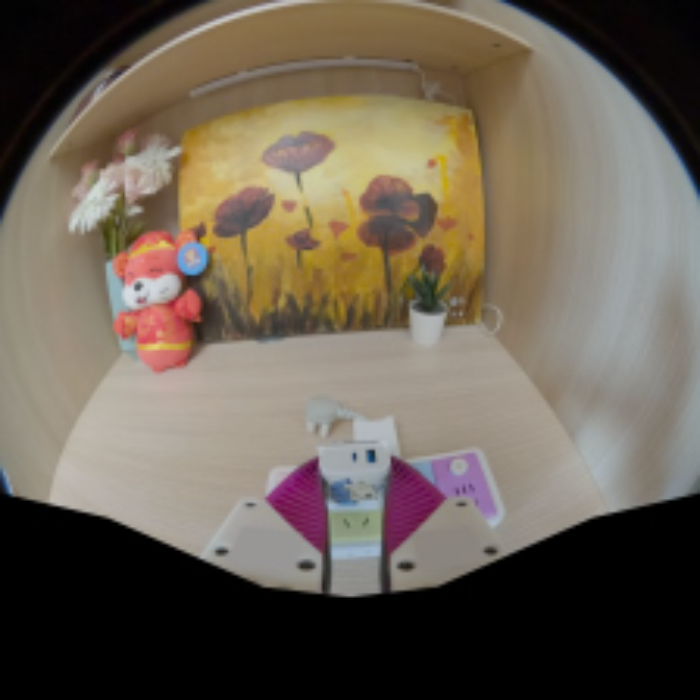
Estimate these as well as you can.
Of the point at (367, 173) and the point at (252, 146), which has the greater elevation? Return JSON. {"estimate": "point at (252, 146)"}
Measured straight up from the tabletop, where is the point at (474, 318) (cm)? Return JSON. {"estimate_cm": 1.5}
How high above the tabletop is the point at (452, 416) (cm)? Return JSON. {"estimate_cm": 0.0}
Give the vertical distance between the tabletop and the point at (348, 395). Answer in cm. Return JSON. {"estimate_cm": 0.0}
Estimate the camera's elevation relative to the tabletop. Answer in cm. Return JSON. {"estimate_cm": 23.7}
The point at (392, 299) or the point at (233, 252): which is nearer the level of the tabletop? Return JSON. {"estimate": "point at (392, 299)"}
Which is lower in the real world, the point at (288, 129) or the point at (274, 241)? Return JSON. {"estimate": "point at (274, 241)"}
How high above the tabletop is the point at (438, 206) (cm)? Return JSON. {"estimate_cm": 20.4}
